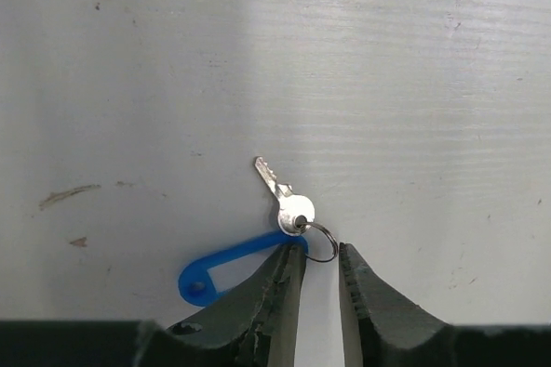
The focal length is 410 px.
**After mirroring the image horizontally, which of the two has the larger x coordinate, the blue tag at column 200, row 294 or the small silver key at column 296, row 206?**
the blue tag

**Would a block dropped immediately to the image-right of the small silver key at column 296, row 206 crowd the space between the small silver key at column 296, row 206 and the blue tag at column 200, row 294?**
no

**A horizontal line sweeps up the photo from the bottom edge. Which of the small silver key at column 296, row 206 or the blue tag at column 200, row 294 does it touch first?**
the blue tag

